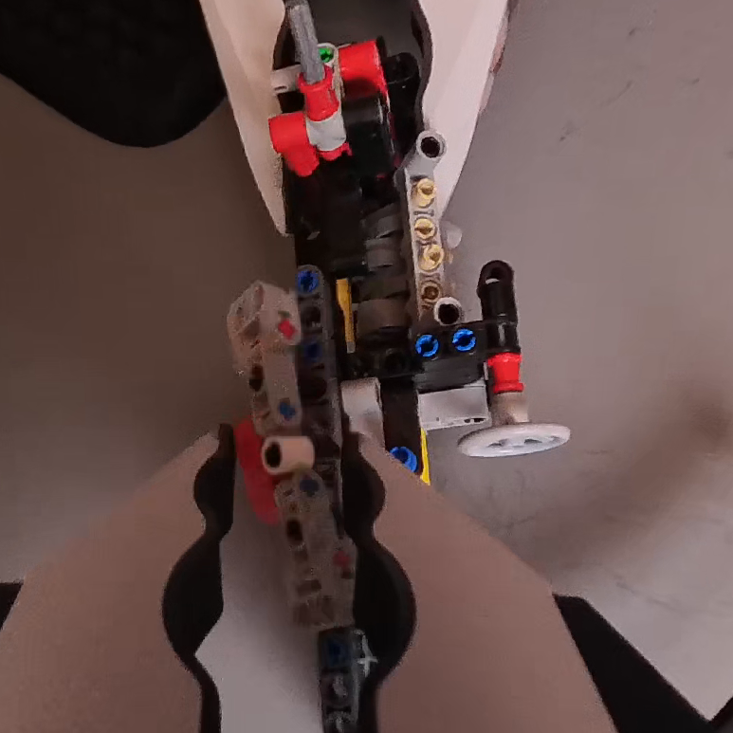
How far away does the spot at [393, 126] sit from the point where this was shot? Use cm. Round it.
20
Of the spot at [58, 112] and the spot at [375, 607], which is a longer way from the camera?
spot at [58, 112]
Quick check: how far is the spot at [58, 112] from the spot at [228, 255]? Use cm. Round it.
12
Depth to the spot at [137, 284], please. Use cm. Round it.
32
